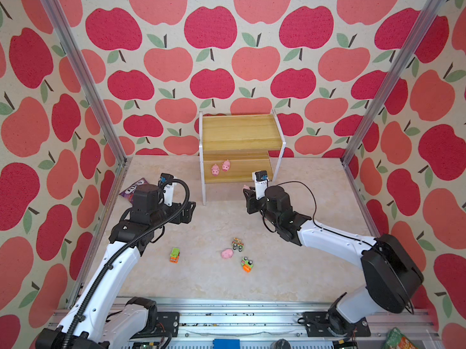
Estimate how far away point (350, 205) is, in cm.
105.3
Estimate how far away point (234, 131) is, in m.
0.864
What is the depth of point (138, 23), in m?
0.804
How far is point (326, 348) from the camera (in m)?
0.718
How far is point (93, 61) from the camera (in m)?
0.885
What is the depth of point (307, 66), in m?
0.916
